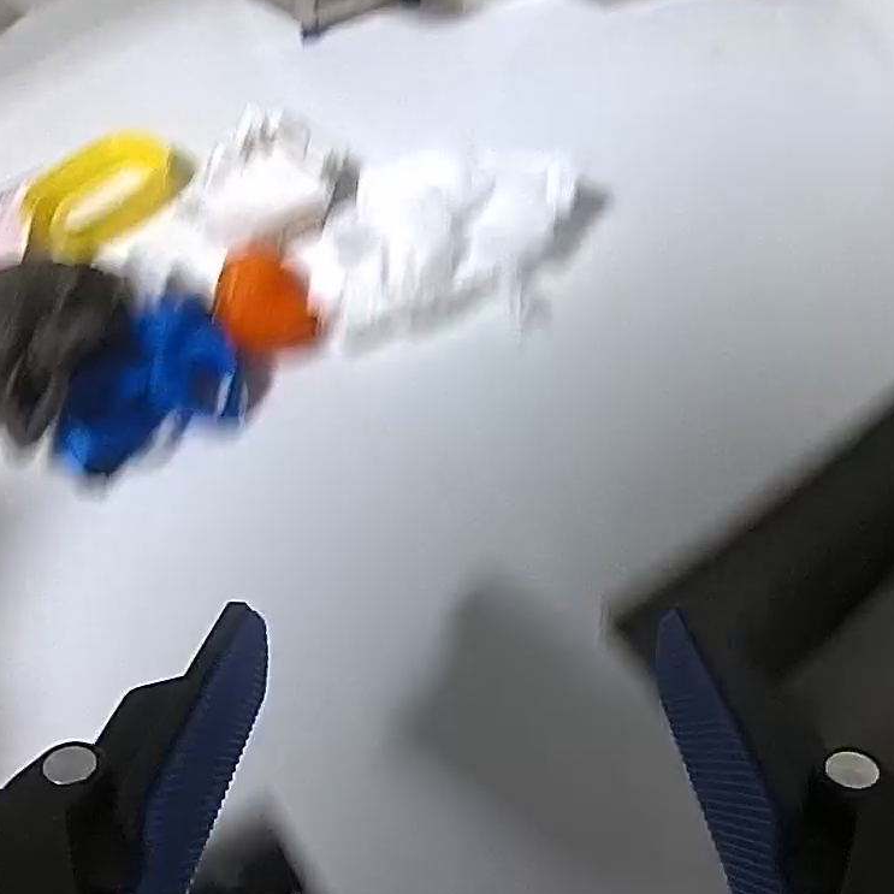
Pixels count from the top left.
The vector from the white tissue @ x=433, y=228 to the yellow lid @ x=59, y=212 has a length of 21 cm.
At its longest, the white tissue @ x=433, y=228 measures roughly 10 cm.
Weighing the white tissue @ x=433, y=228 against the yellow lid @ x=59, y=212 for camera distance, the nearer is the white tissue.
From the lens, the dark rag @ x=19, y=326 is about 22 cm away.
